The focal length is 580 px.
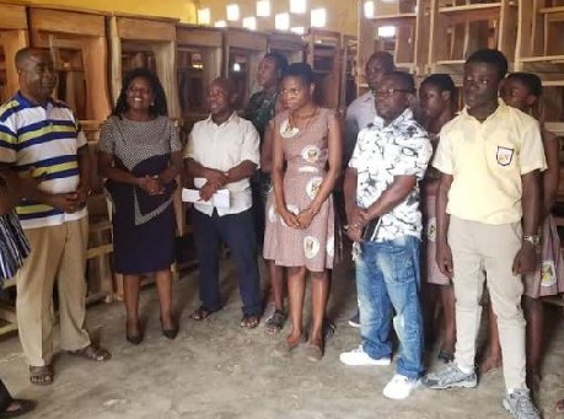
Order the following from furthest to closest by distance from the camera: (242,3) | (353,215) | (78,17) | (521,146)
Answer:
(242,3) > (78,17) > (353,215) > (521,146)

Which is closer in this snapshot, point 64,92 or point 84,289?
point 84,289

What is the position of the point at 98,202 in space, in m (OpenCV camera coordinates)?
(-1.24, -0.05, 3.92)

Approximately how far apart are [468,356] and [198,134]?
1894 mm

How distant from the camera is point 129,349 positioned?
3.30 m

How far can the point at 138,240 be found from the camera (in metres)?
3.24

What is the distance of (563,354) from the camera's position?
3.21m

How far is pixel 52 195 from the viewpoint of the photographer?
8.76ft

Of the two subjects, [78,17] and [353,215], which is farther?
[78,17]

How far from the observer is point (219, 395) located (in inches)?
111

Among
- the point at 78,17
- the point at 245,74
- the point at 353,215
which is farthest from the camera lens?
the point at 245,74

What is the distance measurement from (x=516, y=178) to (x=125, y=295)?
2.21 m

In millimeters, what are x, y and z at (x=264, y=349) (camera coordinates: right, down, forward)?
(-97, 781, 3279)

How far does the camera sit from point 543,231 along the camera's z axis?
2.72 meters

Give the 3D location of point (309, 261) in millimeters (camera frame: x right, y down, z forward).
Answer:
(141, 269, 3053)

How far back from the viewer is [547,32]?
405cm

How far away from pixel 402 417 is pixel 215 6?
8.34m

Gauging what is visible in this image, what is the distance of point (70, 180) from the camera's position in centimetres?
282

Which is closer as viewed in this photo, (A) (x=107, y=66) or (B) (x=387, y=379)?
(B) (x=387, y=379)

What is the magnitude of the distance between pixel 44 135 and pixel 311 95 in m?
1.32

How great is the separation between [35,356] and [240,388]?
1.04 m

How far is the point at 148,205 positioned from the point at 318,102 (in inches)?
100

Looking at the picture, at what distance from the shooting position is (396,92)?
2600mm
